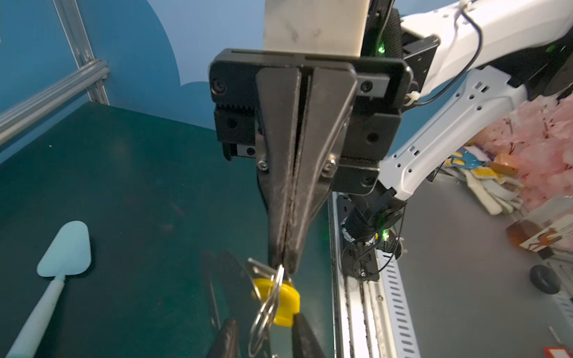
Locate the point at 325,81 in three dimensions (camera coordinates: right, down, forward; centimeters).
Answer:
(1.6, -3.9, 10.7)

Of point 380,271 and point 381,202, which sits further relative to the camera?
point 380,271

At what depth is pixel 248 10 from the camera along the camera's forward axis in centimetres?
54.6

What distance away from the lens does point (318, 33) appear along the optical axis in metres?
0.116

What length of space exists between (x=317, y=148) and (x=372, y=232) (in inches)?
16.30

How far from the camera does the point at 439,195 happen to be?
706 millimetres

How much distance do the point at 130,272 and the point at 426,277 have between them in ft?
1.860

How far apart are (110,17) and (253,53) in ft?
2.209

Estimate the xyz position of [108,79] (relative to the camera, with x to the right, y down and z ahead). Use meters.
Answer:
(-0.514, -0.267, 0.637)

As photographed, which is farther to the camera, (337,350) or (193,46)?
(193,46)

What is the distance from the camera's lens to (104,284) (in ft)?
1.102

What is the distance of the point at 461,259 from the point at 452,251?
22 millimetres

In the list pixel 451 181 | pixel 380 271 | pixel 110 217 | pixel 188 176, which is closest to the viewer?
pixel 110 217

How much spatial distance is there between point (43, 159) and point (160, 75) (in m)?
0.336

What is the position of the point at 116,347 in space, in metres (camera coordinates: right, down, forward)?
(-0.238, 0.218, 0.289)

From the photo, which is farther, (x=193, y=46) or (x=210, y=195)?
(x=193, y=46)

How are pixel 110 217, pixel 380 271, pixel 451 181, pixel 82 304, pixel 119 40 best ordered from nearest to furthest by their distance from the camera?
pixel 82 304
pixel 110 217
pixel 380 271
pixel 119 40
pixel 451 181

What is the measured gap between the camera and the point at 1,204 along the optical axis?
37.6 cm

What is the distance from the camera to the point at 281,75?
10.8cm

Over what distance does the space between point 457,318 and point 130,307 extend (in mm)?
575

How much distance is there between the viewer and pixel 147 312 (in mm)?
327

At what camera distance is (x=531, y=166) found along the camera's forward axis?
0.780 meters

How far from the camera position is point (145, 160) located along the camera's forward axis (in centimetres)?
53.2
